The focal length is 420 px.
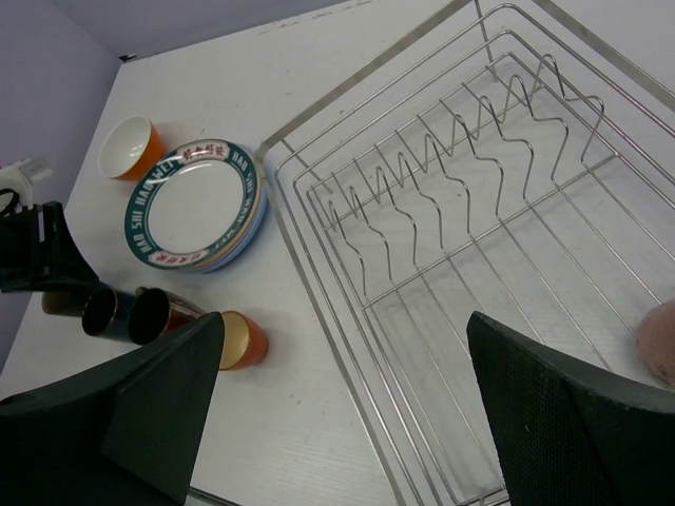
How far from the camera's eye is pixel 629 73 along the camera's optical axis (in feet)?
1.010

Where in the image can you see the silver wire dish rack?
(475, 242)

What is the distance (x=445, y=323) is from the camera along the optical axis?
1.327 ft

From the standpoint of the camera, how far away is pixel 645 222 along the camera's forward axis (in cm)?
35.8

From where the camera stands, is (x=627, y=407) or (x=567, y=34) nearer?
(x=627, y=407)

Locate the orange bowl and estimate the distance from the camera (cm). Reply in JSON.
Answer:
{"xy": [132, 142], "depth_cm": 68.9}

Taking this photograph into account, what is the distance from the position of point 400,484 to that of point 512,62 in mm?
458

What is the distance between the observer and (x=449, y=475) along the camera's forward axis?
14.17 inches

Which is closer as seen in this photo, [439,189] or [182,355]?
[182,355]

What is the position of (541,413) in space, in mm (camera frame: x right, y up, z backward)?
(43, -34, -90)

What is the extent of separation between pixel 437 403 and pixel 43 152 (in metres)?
0.829

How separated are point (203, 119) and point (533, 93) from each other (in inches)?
19.70

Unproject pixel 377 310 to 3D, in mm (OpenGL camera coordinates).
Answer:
(33, -54, -441)

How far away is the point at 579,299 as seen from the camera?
1.184ft

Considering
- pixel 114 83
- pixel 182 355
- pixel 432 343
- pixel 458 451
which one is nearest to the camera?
pixel 182 355

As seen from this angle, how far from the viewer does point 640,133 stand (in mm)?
383

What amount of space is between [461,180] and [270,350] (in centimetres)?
28.7

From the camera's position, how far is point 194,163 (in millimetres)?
592

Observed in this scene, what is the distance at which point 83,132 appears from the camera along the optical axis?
835 mm
